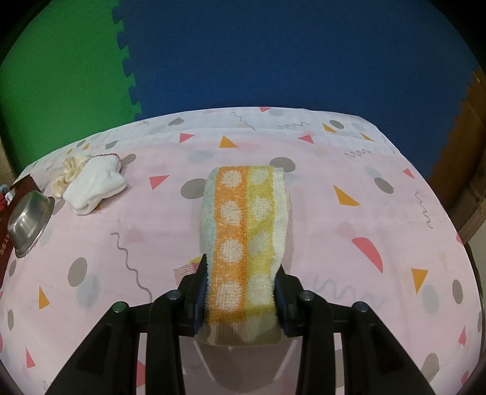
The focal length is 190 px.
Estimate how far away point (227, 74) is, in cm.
29.9
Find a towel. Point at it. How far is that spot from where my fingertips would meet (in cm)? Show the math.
Where the fingertips would meet: pixel (241, 261), depth ≈ 12.9 cm
Towel: pixel (245, 200), depth ≈ 11.7 cm
Ahead = object depth − fingertip depth = 11.7 − 12.9 = -1.2 cm
Right of the fingertips ≈ 0.2 cm
Down from the fingertips ≈ -4.2 cm
Total distance = √(ahead² + right² + down²) = √((-1.2)² + 0.2² + (-4.2)²) = 4.4 cm
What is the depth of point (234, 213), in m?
0.113
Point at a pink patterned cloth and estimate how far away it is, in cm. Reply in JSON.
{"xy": [367, 221], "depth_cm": 15.2}
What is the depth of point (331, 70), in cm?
27.5
